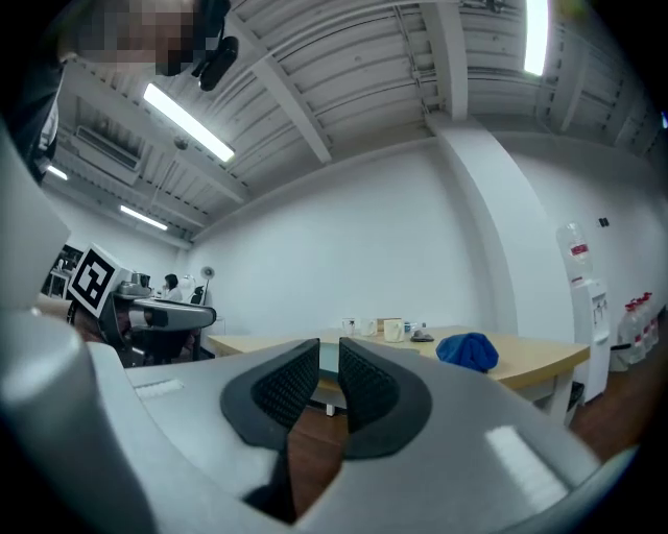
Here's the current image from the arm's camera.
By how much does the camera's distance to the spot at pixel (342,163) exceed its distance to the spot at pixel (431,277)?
Around 0.71 m.
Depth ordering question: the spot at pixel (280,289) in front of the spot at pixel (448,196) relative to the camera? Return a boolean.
False
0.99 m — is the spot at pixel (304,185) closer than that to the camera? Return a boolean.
False
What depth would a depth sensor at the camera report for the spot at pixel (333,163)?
Around 1.73 m.
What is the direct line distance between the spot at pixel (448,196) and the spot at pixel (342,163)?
Around 1.22 m.
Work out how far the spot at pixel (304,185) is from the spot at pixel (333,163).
Around 0.50 m.
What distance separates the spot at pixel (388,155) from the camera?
Around 1.52 m.
